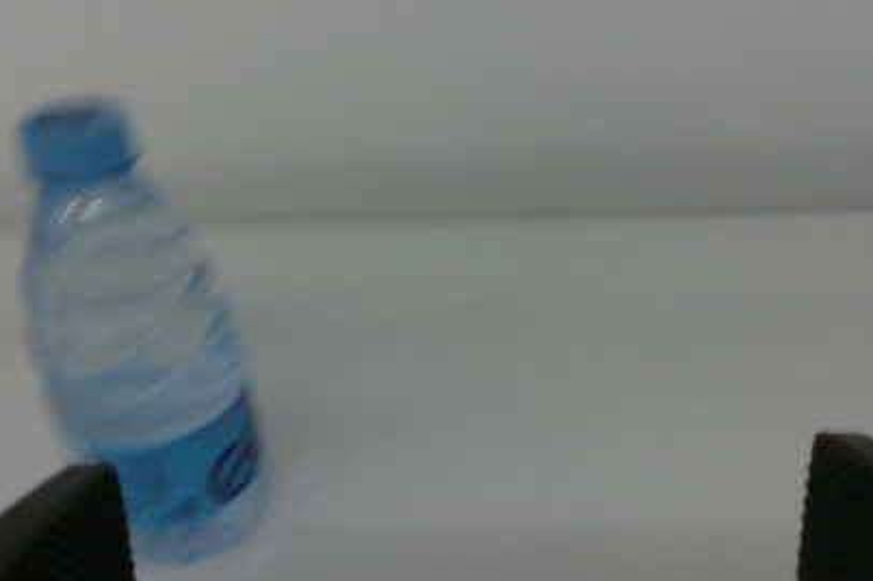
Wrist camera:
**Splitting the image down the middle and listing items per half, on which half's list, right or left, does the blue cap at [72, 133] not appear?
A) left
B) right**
B

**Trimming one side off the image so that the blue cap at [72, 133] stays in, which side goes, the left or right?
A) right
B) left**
A

